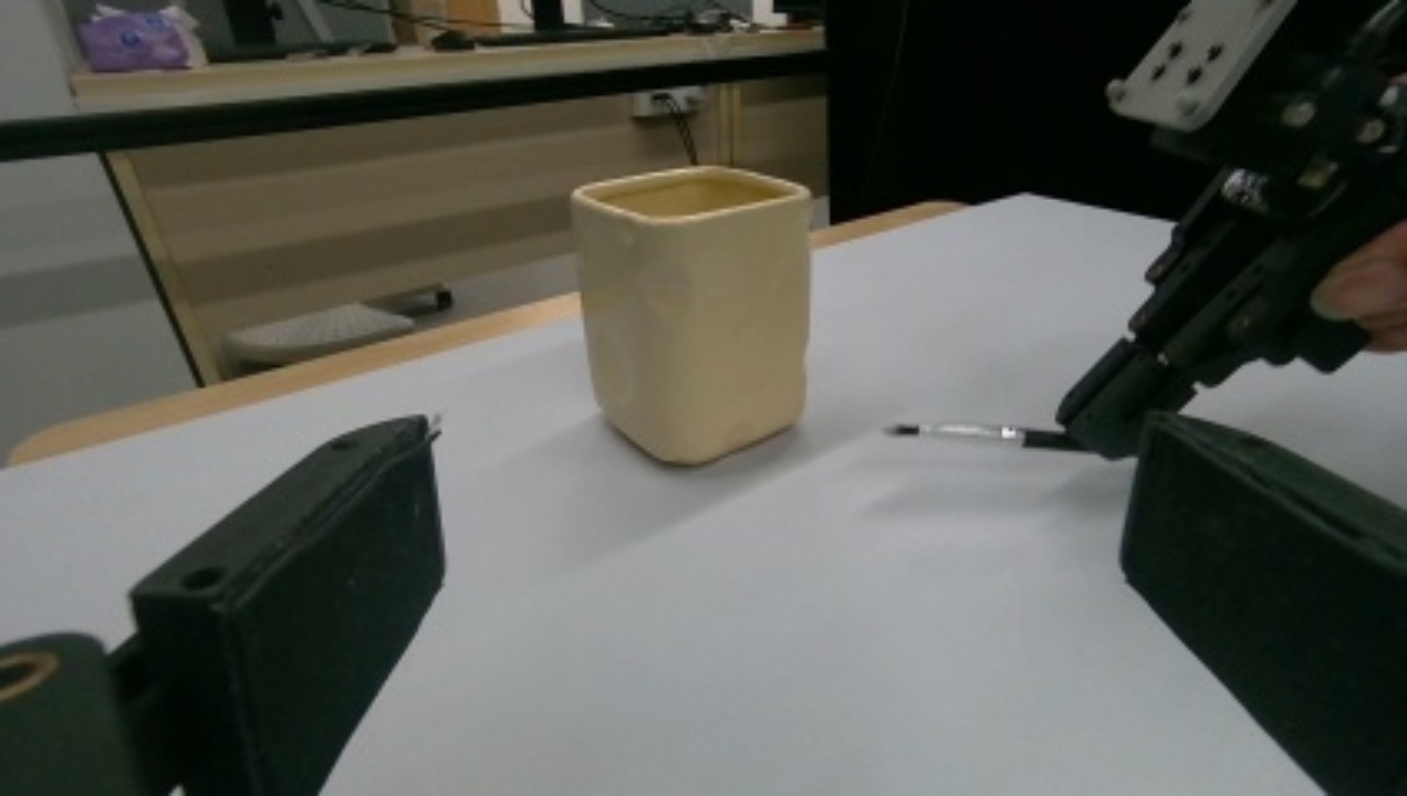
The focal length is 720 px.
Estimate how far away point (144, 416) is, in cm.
41.9
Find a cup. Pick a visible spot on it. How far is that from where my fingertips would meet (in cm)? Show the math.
Where the fingertips would meet: at (766, 445), depth ~ 11.4 cm
Cup: at (691, 233), depth ~ 25.8 cm
Ahead = object depth - fingertip depth = 25.8 - 11.4 = 14.4 cm
Right of the fingertips ~ -1.4 cm
Down from the fingertips ~ -6.6 cm
Straight-line distance = sqrt(ahead**2 + right**2 + down**2) = sqrt(14.4**2 + (-1.4)**2 + (-6.6)**2) = 15.9 cm
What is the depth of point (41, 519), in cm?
30.0
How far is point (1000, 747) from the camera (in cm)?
19.1
